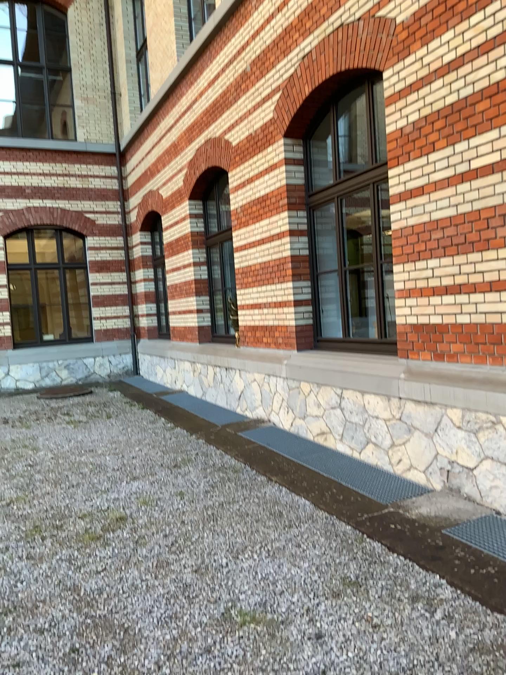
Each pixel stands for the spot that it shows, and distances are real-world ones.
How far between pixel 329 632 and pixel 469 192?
2888mm

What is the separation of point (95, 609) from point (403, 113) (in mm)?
3998

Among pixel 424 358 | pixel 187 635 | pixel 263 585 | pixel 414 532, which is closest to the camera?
pixel 187 635

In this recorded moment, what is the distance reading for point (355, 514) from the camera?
3.83 meters

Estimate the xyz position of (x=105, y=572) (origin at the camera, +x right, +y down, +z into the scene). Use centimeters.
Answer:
(-86, 142, 327)

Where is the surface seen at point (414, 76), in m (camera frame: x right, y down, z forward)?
(1.23, -1.92, 4.23)

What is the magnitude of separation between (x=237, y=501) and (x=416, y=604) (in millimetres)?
1820

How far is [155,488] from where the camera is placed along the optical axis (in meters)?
4.68

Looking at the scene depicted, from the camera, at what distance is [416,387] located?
4.43 m

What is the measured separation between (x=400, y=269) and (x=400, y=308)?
0.33m

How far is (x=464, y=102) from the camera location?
380 cm

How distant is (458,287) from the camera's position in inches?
157

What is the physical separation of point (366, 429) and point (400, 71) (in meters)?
2.99

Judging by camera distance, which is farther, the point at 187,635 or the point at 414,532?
the point at 414,532

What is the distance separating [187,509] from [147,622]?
4.75 ft

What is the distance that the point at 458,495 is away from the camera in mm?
3979

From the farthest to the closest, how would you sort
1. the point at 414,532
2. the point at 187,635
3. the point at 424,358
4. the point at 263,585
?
the point at 424,358 → the point at 414,532 → the point at 263,585 → the point at 187,635

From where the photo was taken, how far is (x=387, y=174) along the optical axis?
14.8ft

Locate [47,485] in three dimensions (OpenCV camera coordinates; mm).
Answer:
(-1772, 1344, 4836)

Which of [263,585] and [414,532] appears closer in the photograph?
[263,585]

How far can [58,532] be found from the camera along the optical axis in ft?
12.7

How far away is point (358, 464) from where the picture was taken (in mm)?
4875
